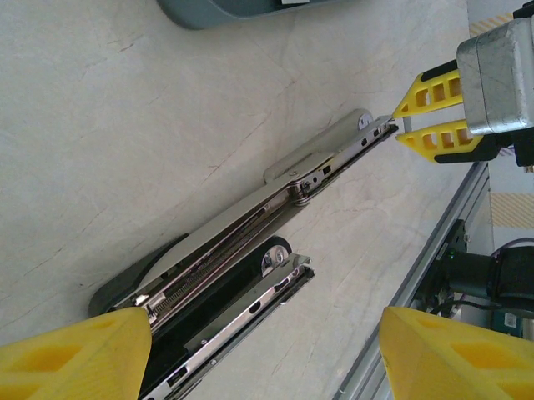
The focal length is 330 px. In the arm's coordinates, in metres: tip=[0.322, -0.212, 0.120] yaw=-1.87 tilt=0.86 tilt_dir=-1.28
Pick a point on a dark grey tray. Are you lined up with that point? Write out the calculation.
Dark grey tray: pixel (193, 14)
Where the gripper would land if lowered vertically: (139, 274)
Gap right in the picture ≈ 0.027 m
Gap up in the picture ≈ 0.128 m
Picture right, in the arm's axes = (cos(yaw), sin(yaw)) = (cos(-1.87), sin(-1.87)) = (-0.295, -0.956)
Picture up, in the arm's axes = (-sin(yaw), cos(yaw)) = (0.956, -0.295)
Move = gap right × picture right + gap up × picture up = 0.027 × (-0.295, -0.956) + 0.128 × (0.956, -0.295) = (0.114, -0.064) m
Goal = tip + move = (0.322, -0.212) + (0.114, -0.064) = (0.436, -0.276) m
Length of the move = √(0.114² + (-0.064)²) = 0.131 m
Lined up (within 0.02 m)? 0.131 ≥ 0.02, so no
